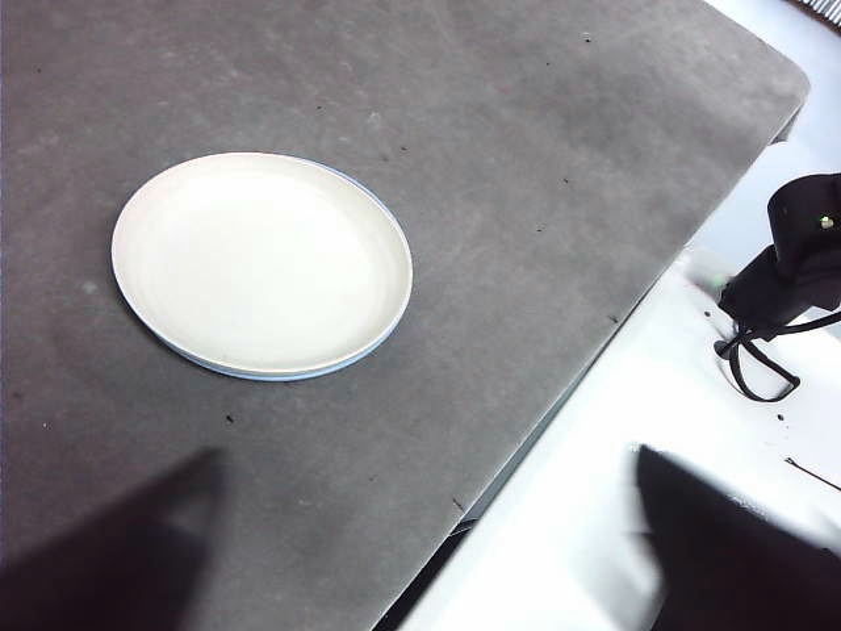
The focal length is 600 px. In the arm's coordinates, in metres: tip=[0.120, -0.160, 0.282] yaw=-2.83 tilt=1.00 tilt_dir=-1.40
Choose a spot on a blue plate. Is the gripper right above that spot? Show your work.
Blue plate: pixel (268, 375)
Spot straight below the gripper: below the picture
Error right in the picture ~ -0.058 m
Error up in the picture ~ 0.153 m
Picture right, in the arm's axes = (cos(yaw), sin(yaw)) = (cos(-2.83), sin(-2.83)) = (-0.952, -0.307)
Picture up, in the arm's axes = (-sin(yaw), cos(yaw)) = (0.307, -0.952)
Move = error right * picture right + error up * picture up = -0.058 * (-0.952, -0.307) + 0.153 * (0.307, -0.952) = (0.102, -0.128) m
New position = tip + move = (0.120, -0.160) + (0.102, -0.128) = (0.222, -0.288) m
Distance to move = sqrt(0.102**2 + (-0.128)**2) = 0.164 m
Lined up (within 0.02 m)? 0.164 >= 0.02, so no
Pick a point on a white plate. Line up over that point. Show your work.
White plate: pixel (260, 264)
Spot straight below the gripper: below the picture
Error right in the picture ~ -0.077 m
Error up in the picture ~ 0.246 m
Picture right, in the arm's axes = (cos(yaw), sin(yaw)) = (cos(-2.83), sin(-2.83)) = (-0.952, -0.307)
Picture up, in the arm's axes = (-sin(yaw), cos(yaw)) = (0.307, -0.952)
Move = error right * picture right + error up * picture up = -0.077 * (-0.952, -0.307) + 0.246 * (0.307, -0.952) = (0.149, -0.211) m
New position = tip + move = (0.120, -0.160) + (0.149, -0.211) = (0.269, -0.371) m
Distance to move = sqrt(0.149**2 + (-0.211)**2) = 0.258 m
Lined up before the move (within 0.02 m)? 0.258 >= 0.02, so no
